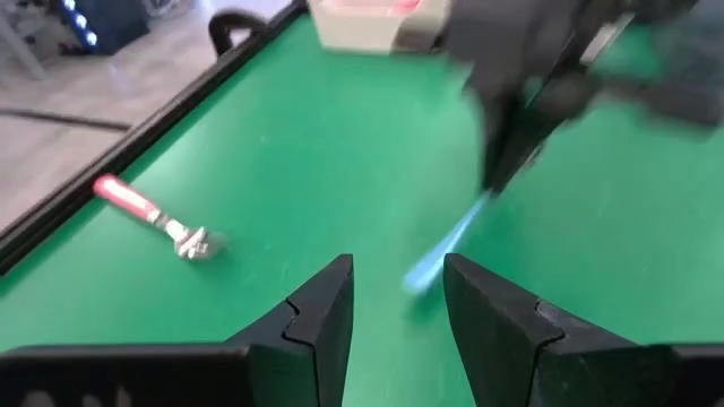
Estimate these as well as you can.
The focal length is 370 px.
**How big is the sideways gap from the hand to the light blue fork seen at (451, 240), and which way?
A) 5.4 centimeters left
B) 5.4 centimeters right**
B

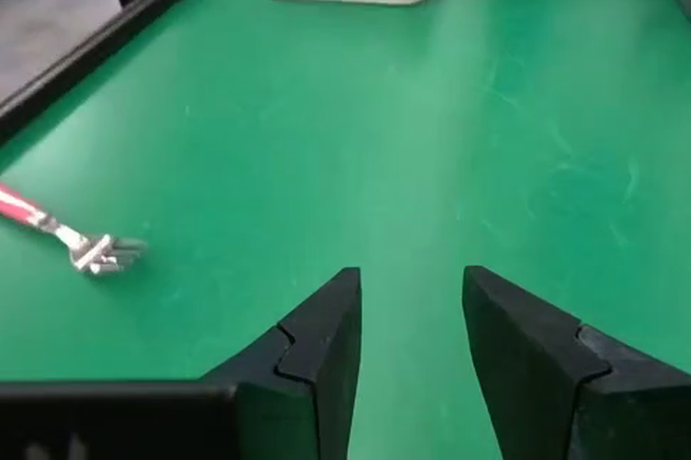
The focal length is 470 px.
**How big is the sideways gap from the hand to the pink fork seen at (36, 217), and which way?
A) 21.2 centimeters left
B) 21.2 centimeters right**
A

